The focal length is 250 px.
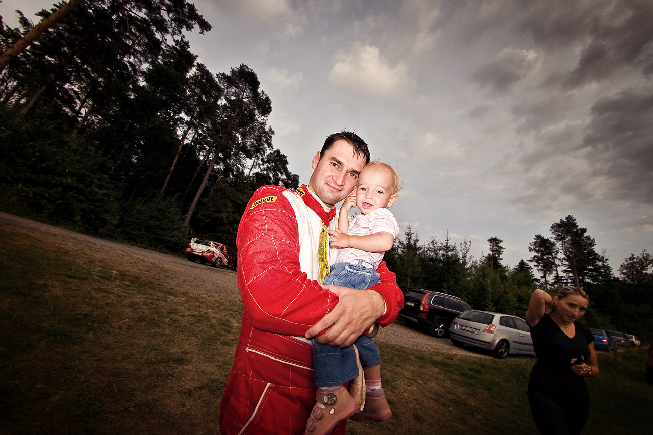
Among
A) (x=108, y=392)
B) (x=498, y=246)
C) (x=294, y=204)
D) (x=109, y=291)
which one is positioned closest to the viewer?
(x=294, y=204)

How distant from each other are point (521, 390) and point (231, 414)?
27.6ft

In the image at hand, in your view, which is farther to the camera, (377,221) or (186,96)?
(186,96)

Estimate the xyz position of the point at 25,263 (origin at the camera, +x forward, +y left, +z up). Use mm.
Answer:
(4848, 5818, -897)

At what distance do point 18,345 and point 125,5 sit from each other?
20.3 m

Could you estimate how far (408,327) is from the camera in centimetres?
1280

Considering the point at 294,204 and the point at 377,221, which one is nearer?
the point at 294,204

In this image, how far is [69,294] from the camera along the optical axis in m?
4.36

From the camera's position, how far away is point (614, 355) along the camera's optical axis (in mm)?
11992

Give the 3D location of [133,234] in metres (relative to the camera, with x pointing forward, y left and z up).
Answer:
(19.20, 14.77, -1.29)

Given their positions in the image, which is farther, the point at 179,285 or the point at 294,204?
the point at 179,285

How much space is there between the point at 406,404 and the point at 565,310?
3154mm

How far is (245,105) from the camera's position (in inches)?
1040

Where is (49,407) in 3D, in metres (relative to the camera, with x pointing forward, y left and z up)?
(2.44, 2.70, -1.85)

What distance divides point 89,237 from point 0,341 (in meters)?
13.0

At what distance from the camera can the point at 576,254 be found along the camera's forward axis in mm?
52375

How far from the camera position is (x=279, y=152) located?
37031 millimetres

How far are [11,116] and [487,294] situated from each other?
3039cm

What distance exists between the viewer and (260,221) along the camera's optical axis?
132cm

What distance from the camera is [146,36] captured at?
1560 cm

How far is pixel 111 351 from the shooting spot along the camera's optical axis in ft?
11.6

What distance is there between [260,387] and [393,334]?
32.9 ft

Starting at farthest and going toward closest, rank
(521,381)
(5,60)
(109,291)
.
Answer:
1. (5,60)
2. (521,381)
3. (109,291)
